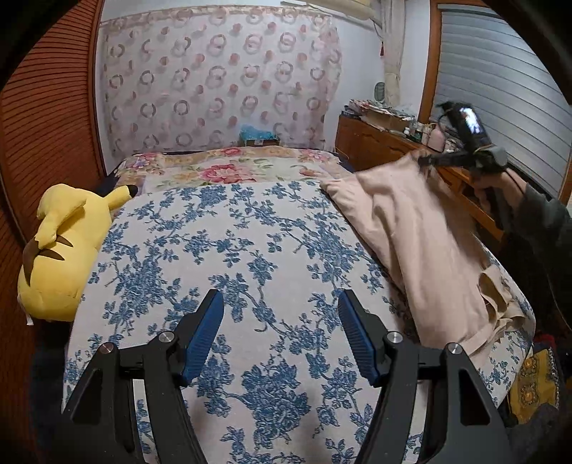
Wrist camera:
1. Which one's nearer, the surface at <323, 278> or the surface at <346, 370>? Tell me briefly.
The surface at <346, 370>, by the look of it.
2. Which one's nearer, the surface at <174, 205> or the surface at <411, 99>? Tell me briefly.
The surface at <174, 205>, by the look of it.
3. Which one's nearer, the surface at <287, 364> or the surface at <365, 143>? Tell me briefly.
The surface at <287, 364>, by the look of it.
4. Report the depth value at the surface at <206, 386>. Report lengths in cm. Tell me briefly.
13.1 cm, roughly.
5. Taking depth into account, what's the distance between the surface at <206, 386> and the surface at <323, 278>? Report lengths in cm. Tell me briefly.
Somewhere around 15.3 cm.
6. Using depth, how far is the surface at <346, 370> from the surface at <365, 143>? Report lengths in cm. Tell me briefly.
That's roughly 198.8 cm.
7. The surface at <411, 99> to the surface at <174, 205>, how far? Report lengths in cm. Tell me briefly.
Best guess: 218.2 cm.
